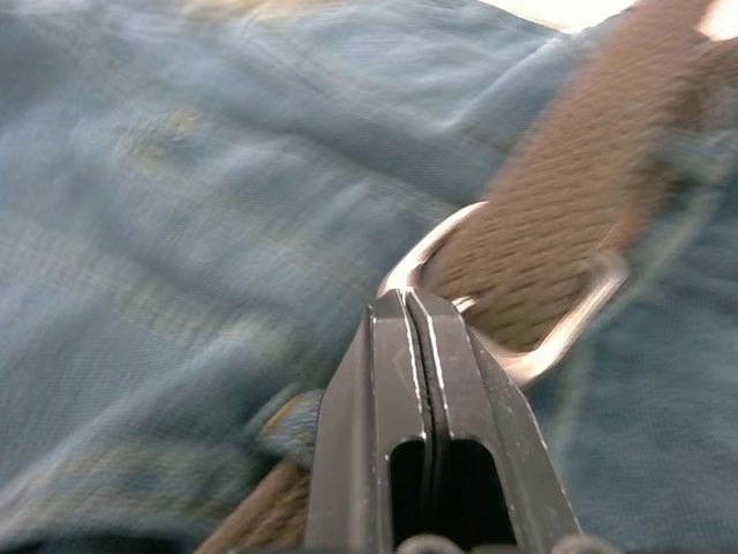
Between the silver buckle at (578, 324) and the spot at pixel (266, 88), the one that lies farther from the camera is the spot at pixel (266, 88).
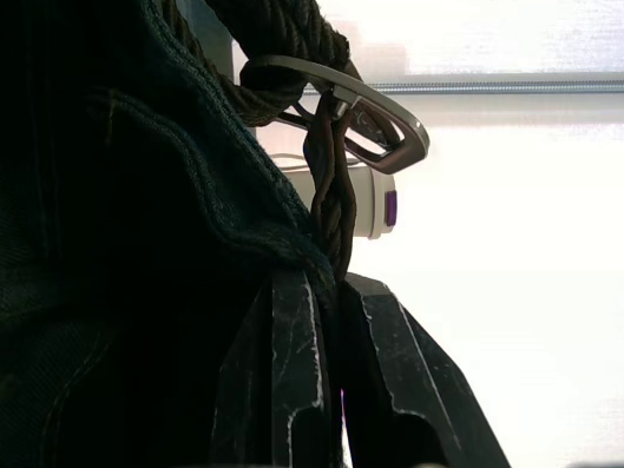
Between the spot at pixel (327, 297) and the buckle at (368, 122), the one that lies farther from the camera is the buckle at (368, 122).
